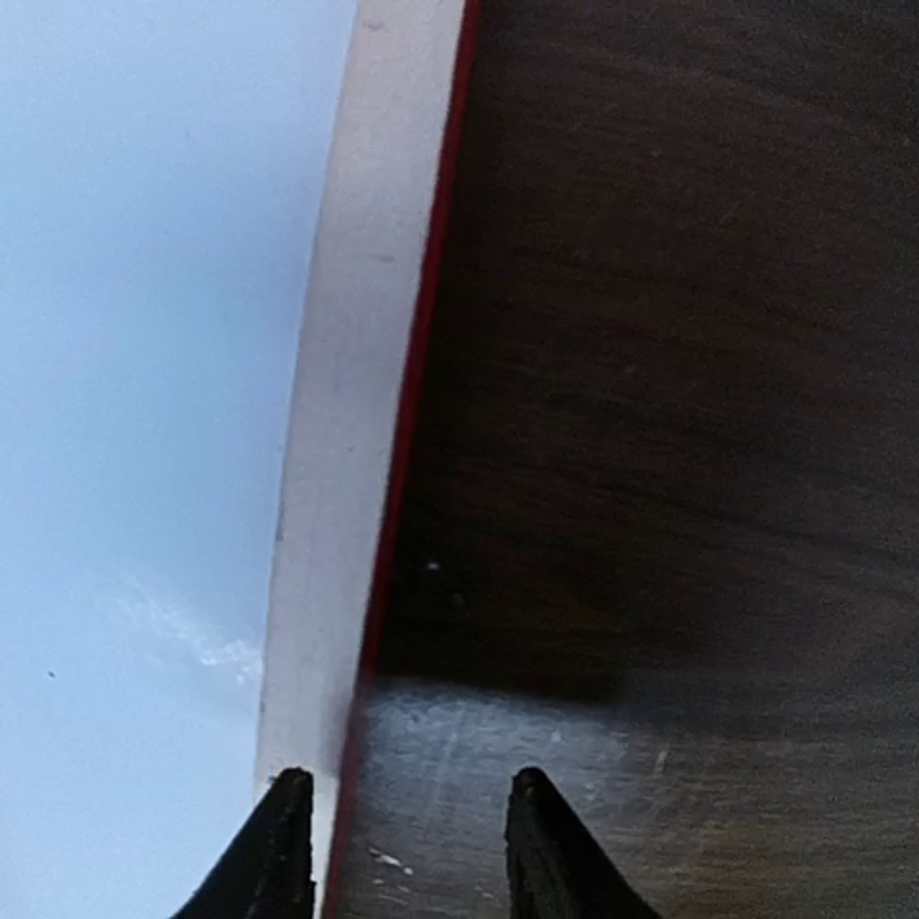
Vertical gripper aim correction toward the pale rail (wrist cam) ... up
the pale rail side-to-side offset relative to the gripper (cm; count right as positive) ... -1.3
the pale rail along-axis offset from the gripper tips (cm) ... 3.3
